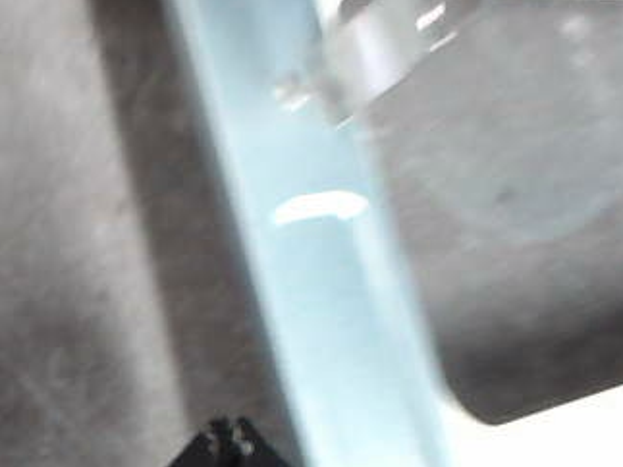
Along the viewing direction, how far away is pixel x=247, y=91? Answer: 15.4 cm
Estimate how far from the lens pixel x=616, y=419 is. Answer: 18.3 cm
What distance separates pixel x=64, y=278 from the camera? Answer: 17.3 cm
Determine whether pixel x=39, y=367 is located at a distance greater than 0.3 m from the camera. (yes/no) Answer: No
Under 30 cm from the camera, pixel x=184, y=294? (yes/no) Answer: Yes
